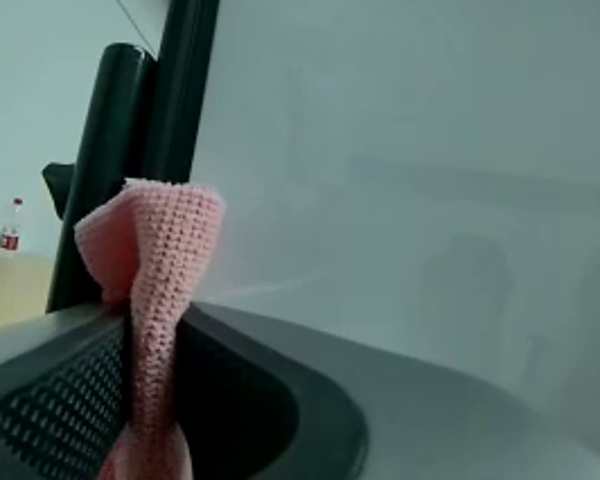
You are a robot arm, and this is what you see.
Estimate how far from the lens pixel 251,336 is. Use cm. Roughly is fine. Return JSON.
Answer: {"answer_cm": 9}
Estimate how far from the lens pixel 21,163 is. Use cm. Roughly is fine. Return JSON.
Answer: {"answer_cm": 95}
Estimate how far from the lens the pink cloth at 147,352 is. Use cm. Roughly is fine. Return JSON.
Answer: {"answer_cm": 9}
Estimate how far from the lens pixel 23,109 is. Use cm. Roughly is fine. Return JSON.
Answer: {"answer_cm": 88}
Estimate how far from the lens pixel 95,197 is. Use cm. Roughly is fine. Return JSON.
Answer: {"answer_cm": 10}
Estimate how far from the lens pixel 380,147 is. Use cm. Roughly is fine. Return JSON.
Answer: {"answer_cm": 13}
